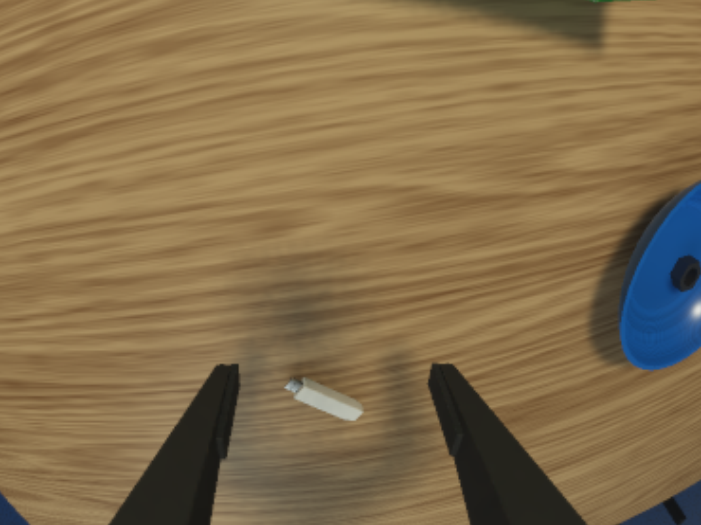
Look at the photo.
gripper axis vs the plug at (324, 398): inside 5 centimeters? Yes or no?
no

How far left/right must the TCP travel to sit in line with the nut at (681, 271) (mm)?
Looks like 216 millimeters to the right.

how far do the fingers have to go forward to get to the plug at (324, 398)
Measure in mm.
About 66 millimeters.

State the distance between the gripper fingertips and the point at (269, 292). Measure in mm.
Around 79 millimeters to the point at (269, 292).

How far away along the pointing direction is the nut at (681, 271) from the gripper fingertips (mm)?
Roughly 69 millimeters.

